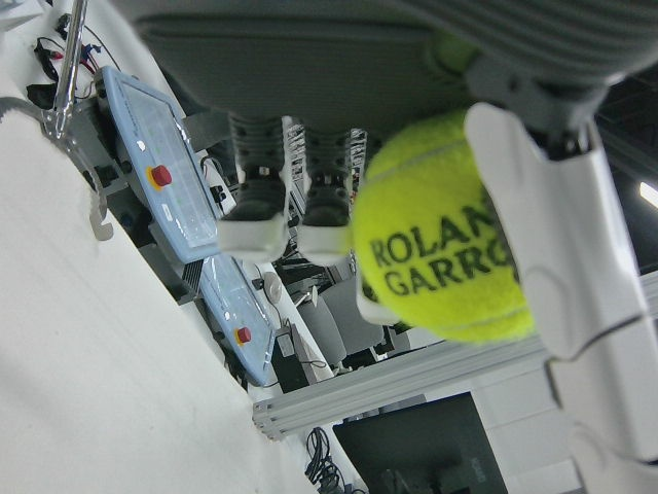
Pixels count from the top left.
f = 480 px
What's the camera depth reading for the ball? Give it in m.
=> 0.105
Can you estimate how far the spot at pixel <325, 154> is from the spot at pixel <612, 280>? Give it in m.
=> 0.115
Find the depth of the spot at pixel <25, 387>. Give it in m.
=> 0.356
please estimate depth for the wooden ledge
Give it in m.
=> can't see any wooden ledge
